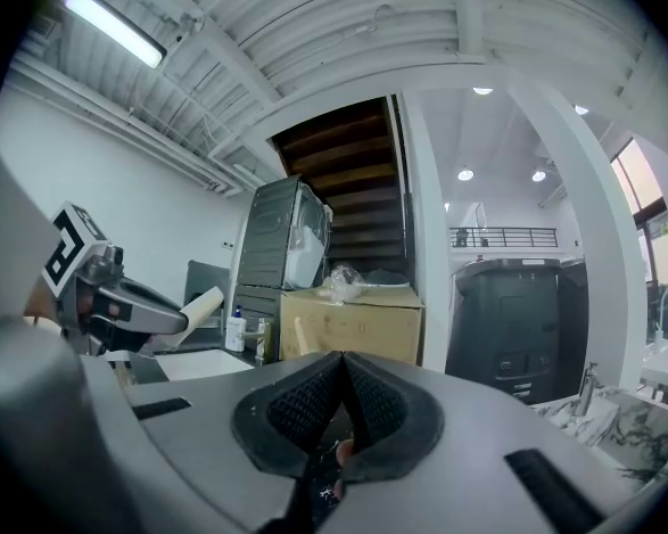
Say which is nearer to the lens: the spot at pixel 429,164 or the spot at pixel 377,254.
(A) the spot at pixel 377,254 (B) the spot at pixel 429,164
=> B
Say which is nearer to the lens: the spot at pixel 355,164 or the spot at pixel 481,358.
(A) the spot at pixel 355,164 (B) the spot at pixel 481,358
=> B
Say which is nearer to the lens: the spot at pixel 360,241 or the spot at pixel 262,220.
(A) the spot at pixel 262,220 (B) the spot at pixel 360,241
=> A
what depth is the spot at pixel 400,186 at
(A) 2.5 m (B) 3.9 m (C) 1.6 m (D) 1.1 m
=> C
